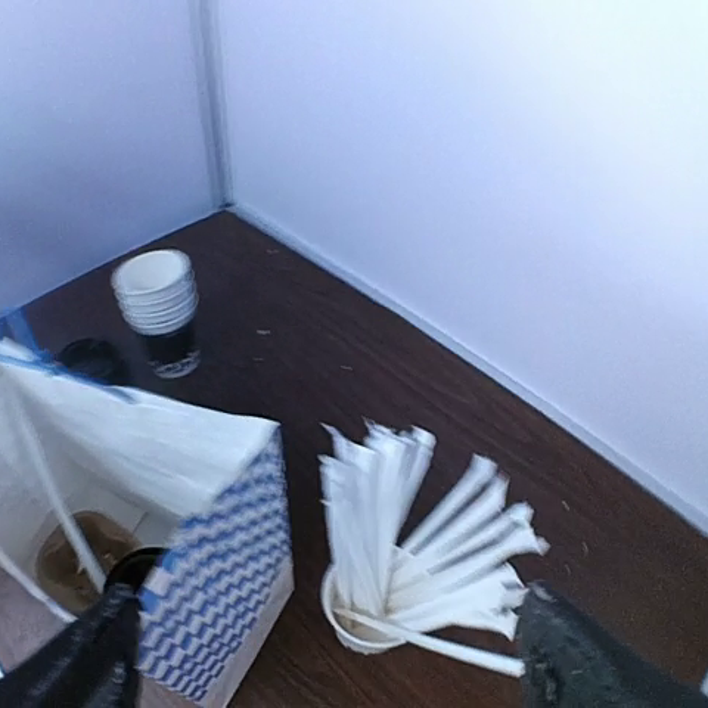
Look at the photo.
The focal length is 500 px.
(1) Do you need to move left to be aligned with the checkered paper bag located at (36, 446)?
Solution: Yes.
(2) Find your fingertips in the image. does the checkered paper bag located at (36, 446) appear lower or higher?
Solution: Higher.
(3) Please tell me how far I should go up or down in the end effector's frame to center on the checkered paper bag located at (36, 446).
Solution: Down: 5.8 inches.
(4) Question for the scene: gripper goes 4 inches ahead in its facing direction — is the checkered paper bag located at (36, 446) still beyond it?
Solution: Yes.
